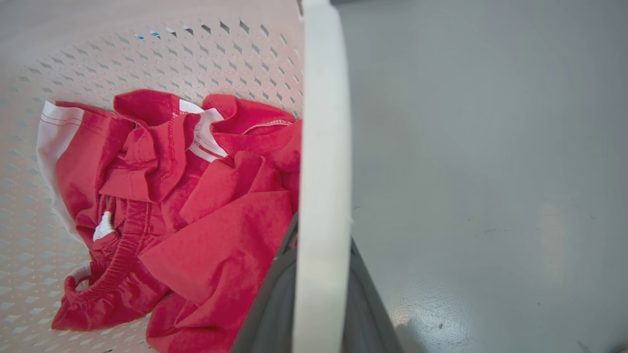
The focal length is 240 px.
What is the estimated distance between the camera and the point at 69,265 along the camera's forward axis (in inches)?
8.01

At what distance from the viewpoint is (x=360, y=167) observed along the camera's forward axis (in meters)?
0.19

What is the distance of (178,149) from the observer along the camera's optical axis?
0.17 meters

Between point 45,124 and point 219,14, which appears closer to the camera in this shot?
point 219,14

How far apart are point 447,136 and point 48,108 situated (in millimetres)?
305

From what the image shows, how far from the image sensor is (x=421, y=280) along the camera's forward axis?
163 mm

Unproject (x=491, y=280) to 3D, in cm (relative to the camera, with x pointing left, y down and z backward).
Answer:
(-11.6, 6.7, -15.1)

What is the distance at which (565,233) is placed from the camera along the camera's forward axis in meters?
0.14

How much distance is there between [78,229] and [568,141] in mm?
380

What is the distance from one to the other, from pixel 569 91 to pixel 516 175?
2.79 inches

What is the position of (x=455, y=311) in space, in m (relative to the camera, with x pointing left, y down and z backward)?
(-0.093, 0.088, -0.154)

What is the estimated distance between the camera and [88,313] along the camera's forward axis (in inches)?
6.90

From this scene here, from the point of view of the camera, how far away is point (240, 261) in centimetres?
12.1

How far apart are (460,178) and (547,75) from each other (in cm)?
9.6

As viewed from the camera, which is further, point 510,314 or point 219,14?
point 510,314

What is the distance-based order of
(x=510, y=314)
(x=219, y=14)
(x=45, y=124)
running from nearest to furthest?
1. (x=219, y=14)
2. (x=510, y=314)
3. (x=45, y=124)

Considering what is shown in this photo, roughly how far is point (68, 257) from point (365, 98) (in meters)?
0.29

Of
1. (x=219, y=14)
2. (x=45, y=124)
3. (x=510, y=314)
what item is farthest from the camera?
(x=45, y=124)

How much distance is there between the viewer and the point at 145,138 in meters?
0.18

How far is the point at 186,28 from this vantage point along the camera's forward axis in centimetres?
12.5

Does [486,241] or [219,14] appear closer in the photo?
[219,14]

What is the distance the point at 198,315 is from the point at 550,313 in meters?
0.21

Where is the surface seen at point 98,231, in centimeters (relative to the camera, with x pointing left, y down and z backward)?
(16.7, 4.3, -18.2)
